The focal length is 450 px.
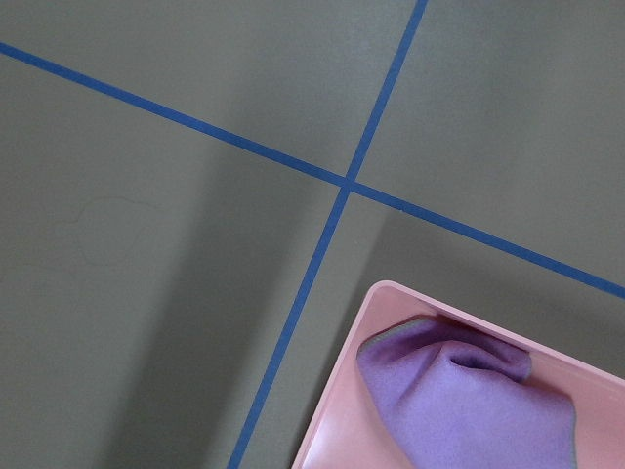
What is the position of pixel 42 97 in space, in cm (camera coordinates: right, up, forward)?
(-26.8, 13.4, 44.5)

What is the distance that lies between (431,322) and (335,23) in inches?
11.80

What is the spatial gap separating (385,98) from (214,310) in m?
0.26

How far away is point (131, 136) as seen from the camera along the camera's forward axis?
0.44 metres

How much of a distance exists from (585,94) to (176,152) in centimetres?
39.7

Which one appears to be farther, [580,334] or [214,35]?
[214,35]

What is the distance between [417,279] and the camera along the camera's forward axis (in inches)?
16.69

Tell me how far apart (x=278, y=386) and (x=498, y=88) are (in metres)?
0.35

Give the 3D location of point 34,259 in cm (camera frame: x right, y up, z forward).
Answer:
(-26.9, -2.5, 43.5)

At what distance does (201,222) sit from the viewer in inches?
17.02

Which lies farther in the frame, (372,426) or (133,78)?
(133,78)

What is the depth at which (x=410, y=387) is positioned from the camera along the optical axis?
369 millimetres

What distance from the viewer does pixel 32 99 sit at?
1.459 ft

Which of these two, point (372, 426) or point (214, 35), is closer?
point (372, 426)

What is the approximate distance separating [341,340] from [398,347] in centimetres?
5.3

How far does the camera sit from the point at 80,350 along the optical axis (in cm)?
42.8

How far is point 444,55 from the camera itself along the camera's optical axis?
17.18 inches

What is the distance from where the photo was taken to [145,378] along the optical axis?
0.42m

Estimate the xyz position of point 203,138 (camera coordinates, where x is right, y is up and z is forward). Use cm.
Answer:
(-10.7, 9.2, 43.8)

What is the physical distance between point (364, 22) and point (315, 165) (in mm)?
148

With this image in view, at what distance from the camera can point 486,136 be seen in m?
0.43
